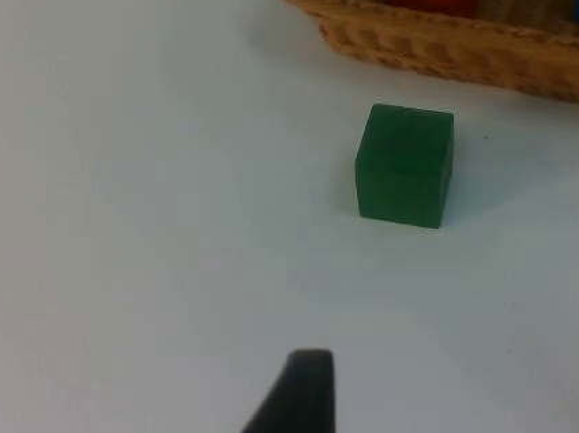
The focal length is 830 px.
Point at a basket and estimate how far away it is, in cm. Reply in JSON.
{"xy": [500, 64], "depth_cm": 52.7}
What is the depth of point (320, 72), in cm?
57.9
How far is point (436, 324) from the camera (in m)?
0.447
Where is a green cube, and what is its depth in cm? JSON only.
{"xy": [406, 165], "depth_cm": 45.5}
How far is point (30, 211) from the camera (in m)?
0.515
